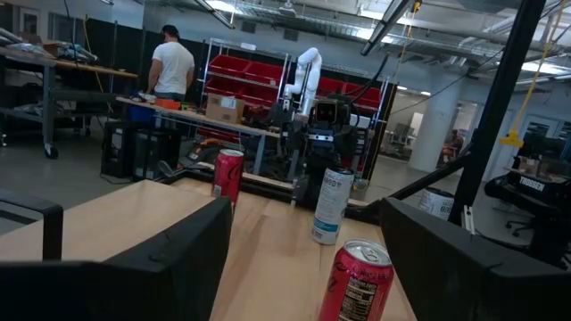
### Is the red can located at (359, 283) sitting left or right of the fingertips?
right

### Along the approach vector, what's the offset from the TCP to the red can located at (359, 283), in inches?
5.5

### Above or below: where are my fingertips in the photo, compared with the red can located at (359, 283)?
above

